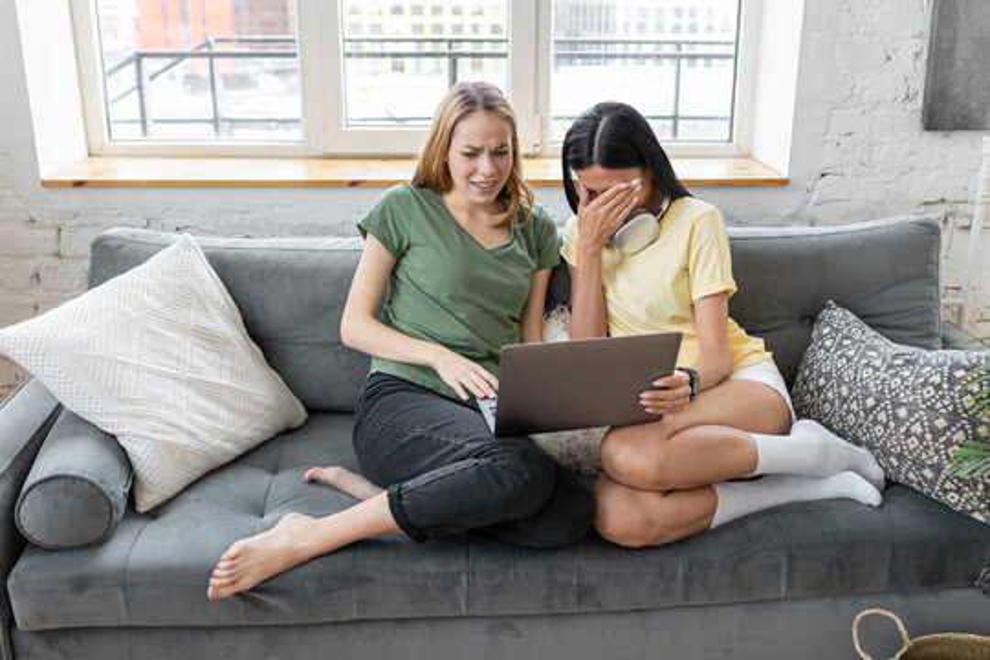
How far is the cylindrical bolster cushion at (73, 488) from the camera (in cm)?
160.6
